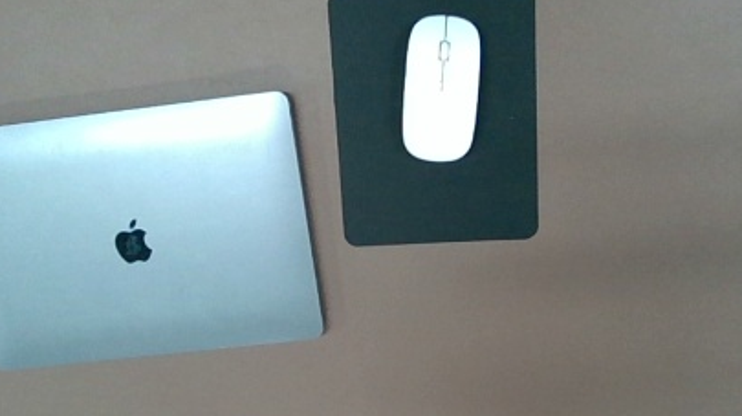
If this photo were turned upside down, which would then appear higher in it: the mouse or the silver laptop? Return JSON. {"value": "the silver laptop"}
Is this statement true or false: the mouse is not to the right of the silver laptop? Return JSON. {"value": "false"}
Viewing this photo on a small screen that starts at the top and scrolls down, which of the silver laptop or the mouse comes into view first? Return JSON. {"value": "the mouse"}
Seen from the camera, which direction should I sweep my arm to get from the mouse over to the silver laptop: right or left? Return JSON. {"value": "left"}
